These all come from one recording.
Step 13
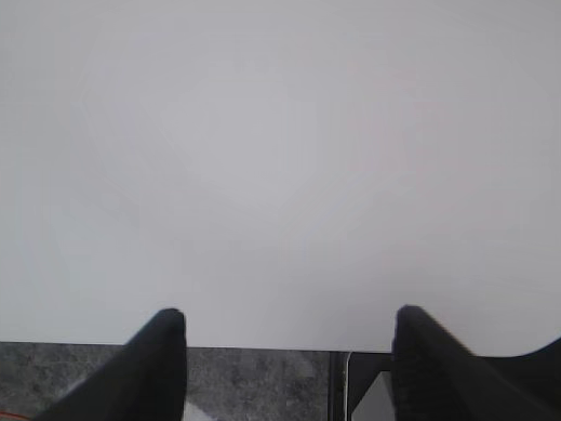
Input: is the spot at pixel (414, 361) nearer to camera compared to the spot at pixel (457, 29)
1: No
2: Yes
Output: 2
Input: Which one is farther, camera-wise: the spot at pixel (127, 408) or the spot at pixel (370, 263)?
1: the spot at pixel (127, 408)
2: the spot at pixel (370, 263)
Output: 2
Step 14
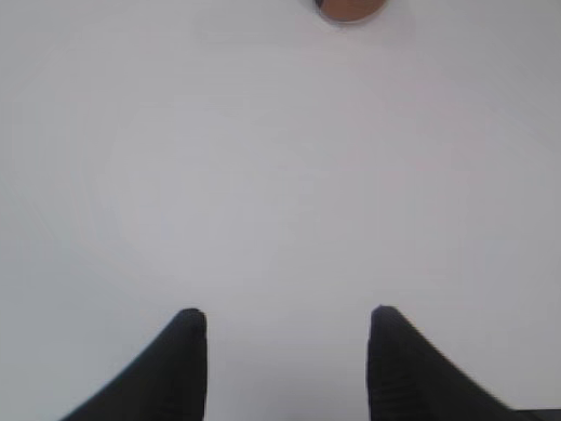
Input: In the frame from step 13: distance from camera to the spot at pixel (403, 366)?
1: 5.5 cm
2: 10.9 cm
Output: 2
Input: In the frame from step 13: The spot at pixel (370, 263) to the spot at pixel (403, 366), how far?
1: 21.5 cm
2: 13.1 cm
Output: 1
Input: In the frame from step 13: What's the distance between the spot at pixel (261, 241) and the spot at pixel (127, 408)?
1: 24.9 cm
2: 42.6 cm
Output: 1
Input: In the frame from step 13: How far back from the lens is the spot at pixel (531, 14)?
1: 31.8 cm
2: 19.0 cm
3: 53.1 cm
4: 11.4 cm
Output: 1
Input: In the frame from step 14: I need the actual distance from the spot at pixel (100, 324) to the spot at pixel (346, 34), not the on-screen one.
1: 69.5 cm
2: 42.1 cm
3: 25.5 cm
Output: 3
